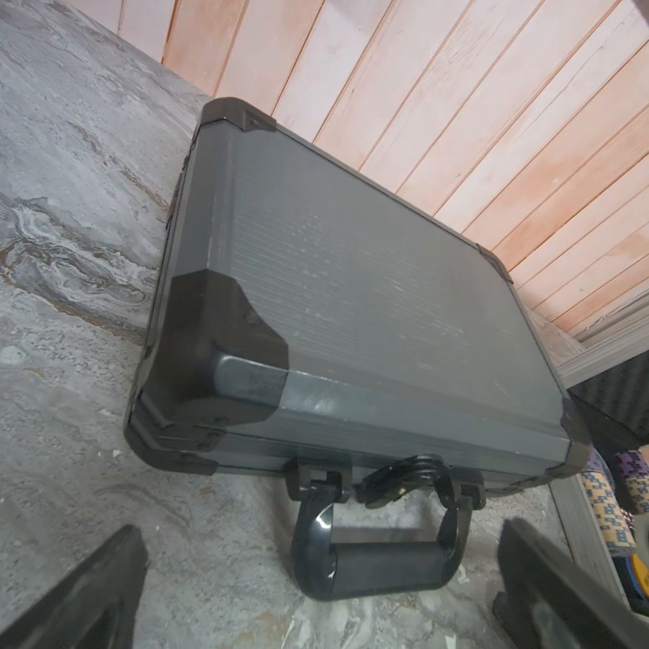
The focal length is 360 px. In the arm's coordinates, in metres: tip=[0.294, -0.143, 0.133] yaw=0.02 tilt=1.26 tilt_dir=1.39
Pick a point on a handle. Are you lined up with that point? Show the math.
Handle: pixel (338, 571)
Where the gripper would land if lowered straight down: (186, 602)
Gap right in the image ≈ 0.068 m
Gap up in the image ≈ 0.014 m
Image right, in the arm's axes = (cos(yaw), sin(yaw)) = (cos(0.02), sin(0.02)) = (1.000, 0.020)
Image up, in the arm's axes = (-sin(yaw), cos(yaw)) = (-0.020, 1.000)
Move = gap right × image right + gap up × image up = 0.068 × (1.000, 0.020) + 0.014 × (-0.020, 1.000) = (0.068, 0.015) m
Target = tip + move = (0.294, -0.143) + (0.068, 0.015) = (0.362, -0.128) m
Distance to move = √(0.068² + 0.015²) = 0.070 m
Lined up (within 0.02 m)? 0.070 ≥ 0.02, so no
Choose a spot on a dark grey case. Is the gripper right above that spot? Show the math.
Dark grey case: pixel (341, 336)
Where the gripper would land if lowered straight down: (186, 602)
Gap right in the image ≈ 0.022 m
Gap up in the image ≈ 0.090 m
Image right, in the arm's axes = (cos(yaw), sin(yaw)) = (cos(0.02), sin(0.02)) = (1.000, 0.020)
Image up, in the arm's axes = (-sin(yaw), cos(yaw)) = (-0.020, 1.000)
Move = gap right × image right + gap up × image up = 0.022 × (1.000, 0.020) + 0.090 × (-0.020, 1.000) = (0.020, 0.090) m
Target = tip + move = (0.294, -0.143) + (0.020, 0.090) = (0.314, -0.053) m
Distance to move = √(0.020² + 0.090²) = 0.092 m
Lined up (within 0.02 m)? 0.092 ≥ 0.02, so no
